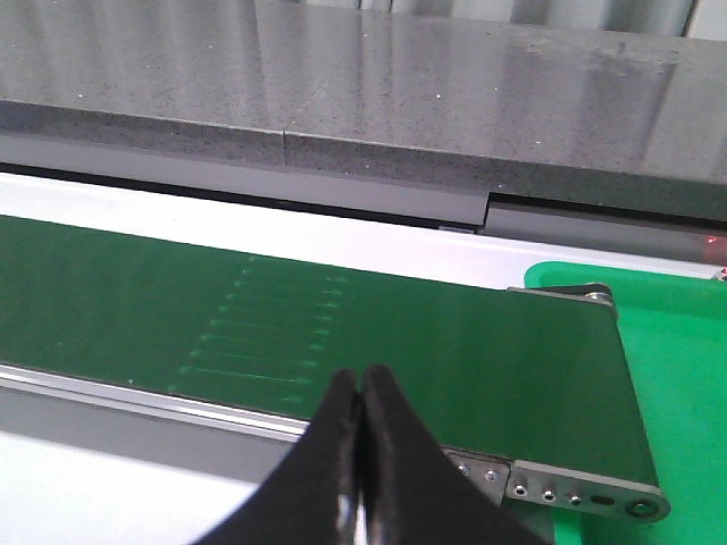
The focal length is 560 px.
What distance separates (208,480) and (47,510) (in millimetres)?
96

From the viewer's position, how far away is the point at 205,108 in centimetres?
63.1

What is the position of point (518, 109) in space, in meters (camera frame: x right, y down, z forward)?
(0.191, -0.180, 0.676)

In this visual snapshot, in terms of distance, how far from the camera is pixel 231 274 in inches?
16.83

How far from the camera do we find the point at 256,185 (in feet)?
2.109

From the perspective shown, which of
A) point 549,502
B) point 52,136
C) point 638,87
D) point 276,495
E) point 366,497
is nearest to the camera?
point 276,495

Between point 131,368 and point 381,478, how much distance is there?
1.012 feet

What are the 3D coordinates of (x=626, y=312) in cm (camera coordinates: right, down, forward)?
(24.3, 4.9, 51.3)

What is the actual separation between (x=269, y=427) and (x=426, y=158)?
0.341m

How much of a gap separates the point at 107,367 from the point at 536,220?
44.6cm

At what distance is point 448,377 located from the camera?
1.147 feet

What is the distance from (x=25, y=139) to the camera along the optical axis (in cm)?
66.4

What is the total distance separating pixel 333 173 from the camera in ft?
2.003

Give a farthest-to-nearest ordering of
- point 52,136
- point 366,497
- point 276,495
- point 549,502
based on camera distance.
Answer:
point 52,136 → point 549,502 → point 366,497 → point 276,495

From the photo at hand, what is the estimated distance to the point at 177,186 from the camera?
66.7cm

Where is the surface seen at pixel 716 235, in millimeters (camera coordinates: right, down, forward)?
(363, -24, 575)

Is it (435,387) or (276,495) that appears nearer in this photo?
(276,495)

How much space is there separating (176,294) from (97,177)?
0.352 metres

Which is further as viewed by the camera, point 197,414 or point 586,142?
point 586,142

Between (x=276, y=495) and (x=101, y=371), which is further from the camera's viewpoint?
(x=101, y=371)

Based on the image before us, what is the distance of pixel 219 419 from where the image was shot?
0.332 metres

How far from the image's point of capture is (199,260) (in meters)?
0.441

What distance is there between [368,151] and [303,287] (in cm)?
21.8
